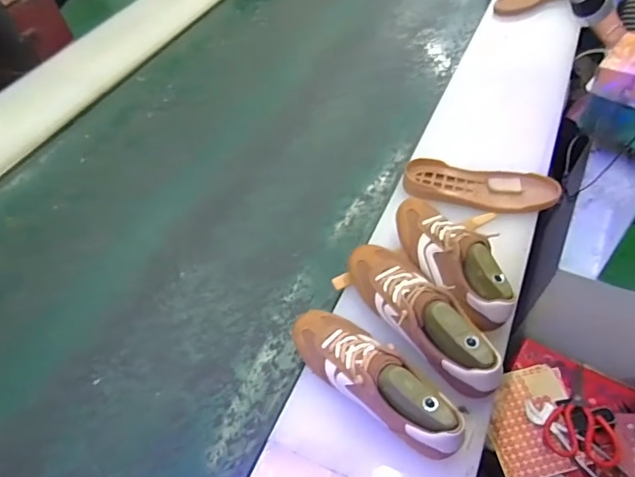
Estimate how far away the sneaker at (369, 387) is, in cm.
56.5
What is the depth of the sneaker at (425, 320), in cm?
61.7
